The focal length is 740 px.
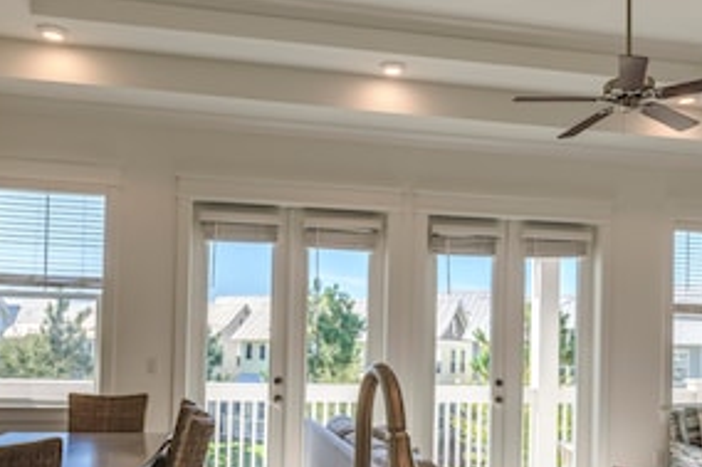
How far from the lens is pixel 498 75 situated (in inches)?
193

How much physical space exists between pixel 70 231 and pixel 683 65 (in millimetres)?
4183

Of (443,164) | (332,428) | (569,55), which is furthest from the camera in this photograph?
(443,164)

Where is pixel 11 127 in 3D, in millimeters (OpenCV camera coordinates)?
(-2224, -663, 5108)

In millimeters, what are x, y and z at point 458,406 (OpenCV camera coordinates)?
(823, 1325, 5490)

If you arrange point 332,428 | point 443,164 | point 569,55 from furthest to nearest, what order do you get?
point 443,164, point 569,55, point 332,428

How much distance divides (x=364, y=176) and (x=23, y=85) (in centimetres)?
228

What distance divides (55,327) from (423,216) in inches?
106

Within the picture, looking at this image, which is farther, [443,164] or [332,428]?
[443,164]

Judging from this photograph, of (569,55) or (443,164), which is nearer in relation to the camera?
(569,55)

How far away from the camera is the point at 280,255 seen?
5391 millimetres

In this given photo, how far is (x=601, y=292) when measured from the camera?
226 inches

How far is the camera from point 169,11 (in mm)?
4395

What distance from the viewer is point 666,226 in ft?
19.3

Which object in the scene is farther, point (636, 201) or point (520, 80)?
point (636, 201)

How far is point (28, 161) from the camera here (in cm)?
509

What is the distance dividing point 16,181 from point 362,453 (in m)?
4.69

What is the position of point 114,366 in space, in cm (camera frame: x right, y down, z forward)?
(-159, 92, 498)

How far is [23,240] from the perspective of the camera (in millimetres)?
5065

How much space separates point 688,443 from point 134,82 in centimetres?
458

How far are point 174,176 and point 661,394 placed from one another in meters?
4.04

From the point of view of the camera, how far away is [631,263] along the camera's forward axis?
5802mm

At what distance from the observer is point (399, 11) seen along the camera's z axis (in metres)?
4.50
